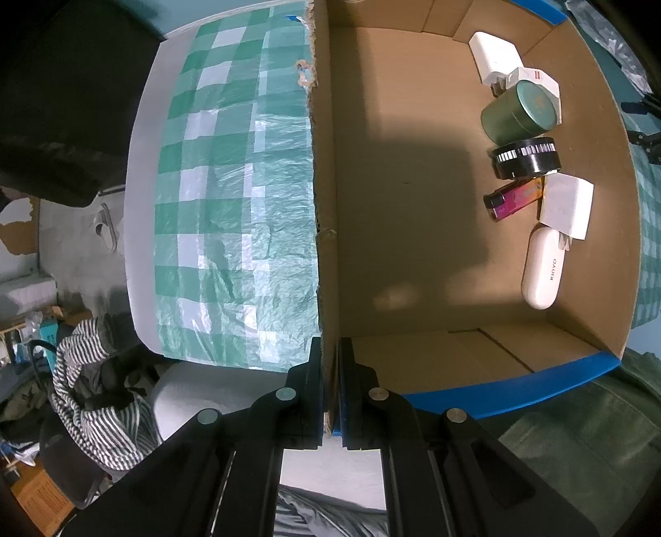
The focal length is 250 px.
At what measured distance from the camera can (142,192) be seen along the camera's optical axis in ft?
0.64

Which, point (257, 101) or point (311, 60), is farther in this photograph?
point (257, 101)

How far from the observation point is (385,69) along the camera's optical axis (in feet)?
0.54

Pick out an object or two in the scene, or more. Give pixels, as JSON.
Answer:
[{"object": "cardboard box", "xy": [326, 231]}]

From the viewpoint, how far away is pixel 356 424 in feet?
0.23

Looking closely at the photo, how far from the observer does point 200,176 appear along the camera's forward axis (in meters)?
0.19

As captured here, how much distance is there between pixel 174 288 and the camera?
0.686 feet

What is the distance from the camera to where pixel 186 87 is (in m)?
0.17

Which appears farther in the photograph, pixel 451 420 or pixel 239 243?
pixel 239 243

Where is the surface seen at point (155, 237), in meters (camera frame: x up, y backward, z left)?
(0.039, -0.202, 0.168)

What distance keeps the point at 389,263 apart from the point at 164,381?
818mm

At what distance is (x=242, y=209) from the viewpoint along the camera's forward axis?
0.637 feet

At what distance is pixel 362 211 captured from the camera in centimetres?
18.7

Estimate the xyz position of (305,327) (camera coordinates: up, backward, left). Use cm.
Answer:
(-4.0, -20.5, 1.9)

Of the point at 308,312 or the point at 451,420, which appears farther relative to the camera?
the point at 308,312

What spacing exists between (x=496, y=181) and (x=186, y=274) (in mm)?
291

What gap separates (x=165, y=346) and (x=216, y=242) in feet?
0.43

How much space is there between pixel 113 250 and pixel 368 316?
139.3cm
